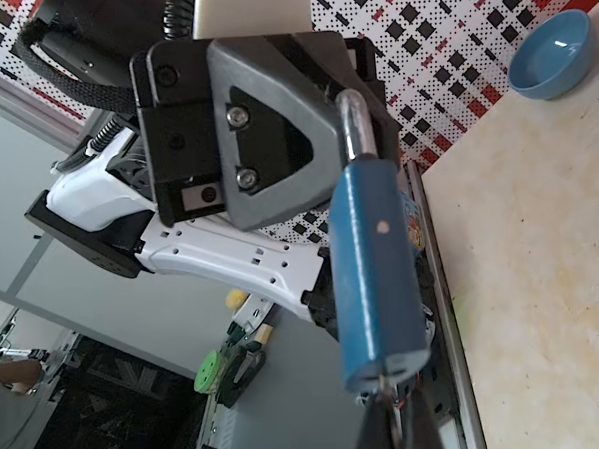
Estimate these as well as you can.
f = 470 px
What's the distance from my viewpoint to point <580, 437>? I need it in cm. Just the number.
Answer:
34.0
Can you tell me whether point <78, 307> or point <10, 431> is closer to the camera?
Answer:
point <78, 307>
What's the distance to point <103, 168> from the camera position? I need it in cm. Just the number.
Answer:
37.9
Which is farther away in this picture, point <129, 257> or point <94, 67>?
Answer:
point <129, 257>
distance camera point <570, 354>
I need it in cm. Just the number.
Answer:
37.3
